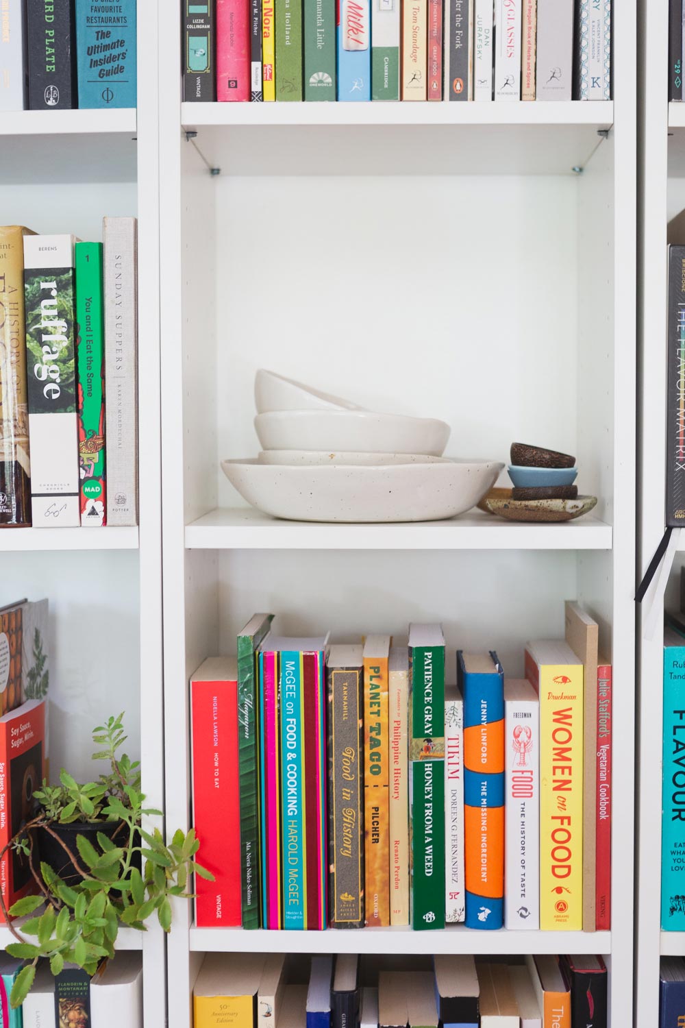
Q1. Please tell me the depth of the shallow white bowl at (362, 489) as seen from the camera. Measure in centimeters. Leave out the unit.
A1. 100.7

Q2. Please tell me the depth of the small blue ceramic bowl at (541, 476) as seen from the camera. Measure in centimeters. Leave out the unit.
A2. 103.9

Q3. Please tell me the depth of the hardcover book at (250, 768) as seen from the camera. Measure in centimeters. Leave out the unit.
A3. 102.4

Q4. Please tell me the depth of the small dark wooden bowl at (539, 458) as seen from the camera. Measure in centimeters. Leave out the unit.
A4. 104.4

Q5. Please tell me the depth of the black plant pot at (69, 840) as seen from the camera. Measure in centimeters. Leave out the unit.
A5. 102.2

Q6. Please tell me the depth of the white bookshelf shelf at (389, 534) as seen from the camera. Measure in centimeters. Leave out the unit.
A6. 100.8

